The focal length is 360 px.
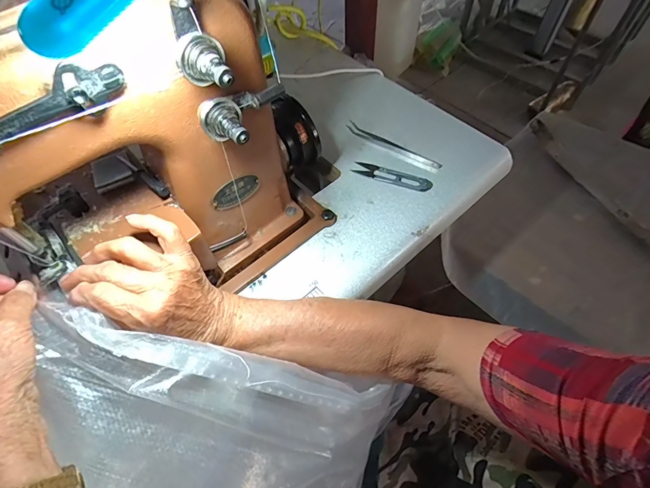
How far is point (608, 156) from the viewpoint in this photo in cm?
81.8

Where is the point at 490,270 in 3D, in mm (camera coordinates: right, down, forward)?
(294, 47, 638)

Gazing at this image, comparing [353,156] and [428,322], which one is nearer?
[428,322]

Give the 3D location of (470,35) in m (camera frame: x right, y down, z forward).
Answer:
(0.794, -1.142, 1.963)

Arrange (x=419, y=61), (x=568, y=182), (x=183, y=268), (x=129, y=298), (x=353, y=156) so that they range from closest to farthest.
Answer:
(x=129, y=298)
(x=183, y=268)
(x=353, y=156)
(x=568, y=182)
(x=419, y=61)

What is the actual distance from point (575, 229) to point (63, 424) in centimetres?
75.6

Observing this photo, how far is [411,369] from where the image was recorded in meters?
0.345

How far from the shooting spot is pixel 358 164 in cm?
49.4

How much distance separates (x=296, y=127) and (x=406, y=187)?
160 mm

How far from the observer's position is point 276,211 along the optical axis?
423 mm

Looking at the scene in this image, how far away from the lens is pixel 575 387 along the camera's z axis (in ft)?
0.772

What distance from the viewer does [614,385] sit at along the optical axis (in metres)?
0.218

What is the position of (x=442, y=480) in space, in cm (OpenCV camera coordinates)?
(16.2, 32.6, 49.4)

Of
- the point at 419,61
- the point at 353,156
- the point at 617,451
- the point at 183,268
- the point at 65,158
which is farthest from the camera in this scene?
the point at 419,61

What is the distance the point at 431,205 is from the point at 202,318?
30.1 centimetres

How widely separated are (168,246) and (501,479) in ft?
1.532

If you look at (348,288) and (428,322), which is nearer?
(428,322)

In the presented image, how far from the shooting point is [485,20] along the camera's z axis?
2.119 meters

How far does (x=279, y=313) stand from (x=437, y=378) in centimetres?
16.1

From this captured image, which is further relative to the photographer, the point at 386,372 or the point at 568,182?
the point at 568,182

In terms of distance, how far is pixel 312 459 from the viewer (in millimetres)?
309

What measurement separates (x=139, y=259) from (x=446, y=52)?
6.235ft

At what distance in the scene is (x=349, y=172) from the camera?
48.9 cm
